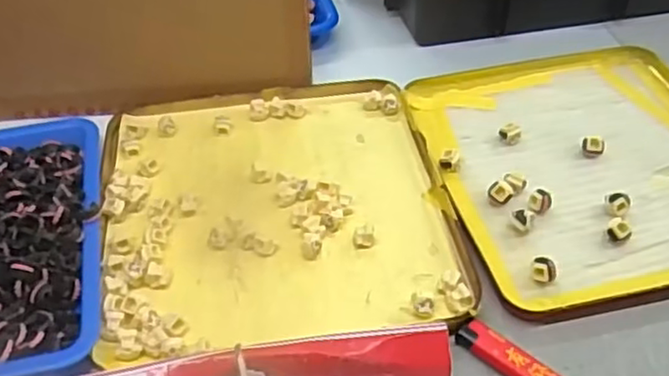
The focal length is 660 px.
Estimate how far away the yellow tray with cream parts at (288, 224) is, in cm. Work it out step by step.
Edge pixels: (94, 346), (481, 294)
Actual size ≈ 28.5 cm
Size in the image = √((481 − 94)² + (346 − 294)²) = 390 px
Depth = focal length × actual size / size in the image = 660 × 28.5 / 390 = 48.2 cm
